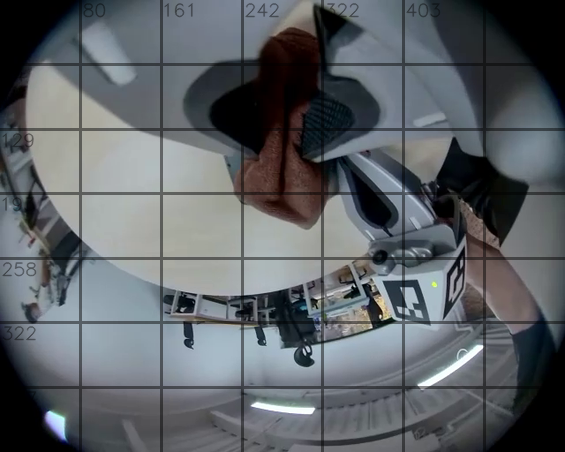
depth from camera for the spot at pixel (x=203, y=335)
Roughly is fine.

7 feet

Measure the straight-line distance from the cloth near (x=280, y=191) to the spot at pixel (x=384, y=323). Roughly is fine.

13 feet

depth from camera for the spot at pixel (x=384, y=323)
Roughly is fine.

7 feet

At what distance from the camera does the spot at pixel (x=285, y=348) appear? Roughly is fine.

10 feet

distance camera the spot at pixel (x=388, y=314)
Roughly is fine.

7 feet

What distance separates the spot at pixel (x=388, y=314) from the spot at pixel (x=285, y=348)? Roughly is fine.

9 feet

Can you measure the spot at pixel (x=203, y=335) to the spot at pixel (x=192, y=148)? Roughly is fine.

12 feet

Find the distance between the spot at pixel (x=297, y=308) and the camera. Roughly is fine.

8 feet

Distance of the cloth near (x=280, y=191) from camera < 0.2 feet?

No

